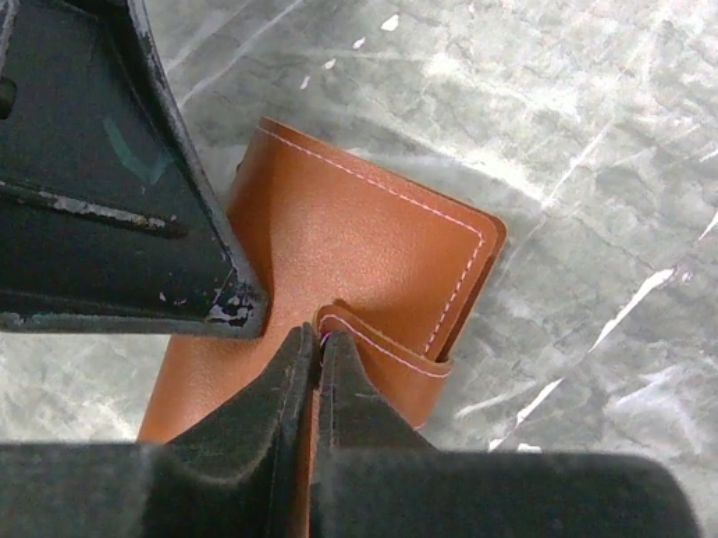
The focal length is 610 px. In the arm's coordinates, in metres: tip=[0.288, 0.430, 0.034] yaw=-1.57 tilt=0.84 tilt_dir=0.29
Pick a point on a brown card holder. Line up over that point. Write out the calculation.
Brown card holder: pixel (370, 250)
Where the gripper would land: (357, 324)
Error right in the image ≈ 0.012 m
Error up in the image ≈ 0.023 m
Image right, in the arm's axes = (cos(yaw), sin(yaw)) = (cos(-1.57), sin(-1.57)) = (0.001, -1.000)
Image up, in the arm's axes = (-sin(yaw), cos(yaw)) = (1.000, 0.001)
Move = error right × image right + error up × image up = 0.012 × (0.001, -1.000) + 0.023 × (1.000, 0.001) = (0.023, -0.012) m
New position = tip + move = (0.288, 0.430) + (0.023, -0.012) = (0.311, 0.418) m
Length of the move = √(0.023² + (-0.012)²) = 0.026 m
Lined up already (within 0.02 m)? 0.026 ≥ 0.02, so no
